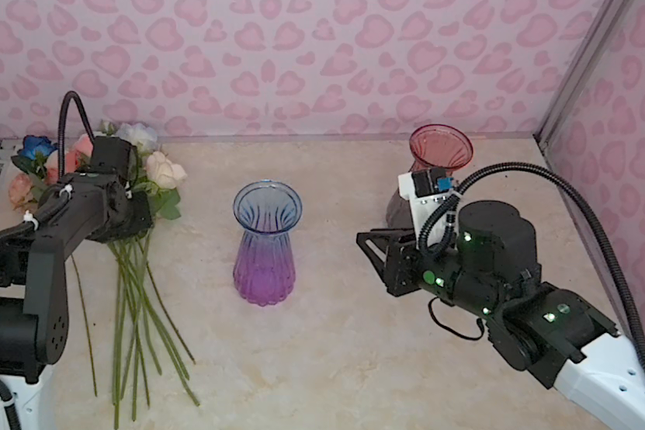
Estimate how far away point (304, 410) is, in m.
0.874
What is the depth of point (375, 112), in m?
1.222
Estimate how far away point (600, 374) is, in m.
0.494
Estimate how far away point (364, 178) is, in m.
1.174
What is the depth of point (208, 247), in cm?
106.6
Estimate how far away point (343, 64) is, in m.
1.128
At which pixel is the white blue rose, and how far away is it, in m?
(150, 133), 1.144 m
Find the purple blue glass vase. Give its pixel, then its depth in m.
(267, 212), 0.895 m
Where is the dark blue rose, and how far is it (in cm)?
(34, 147), 108.9 cm
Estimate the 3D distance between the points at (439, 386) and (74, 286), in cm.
62.0
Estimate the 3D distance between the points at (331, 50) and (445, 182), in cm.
53.1
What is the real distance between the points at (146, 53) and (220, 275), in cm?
44.1
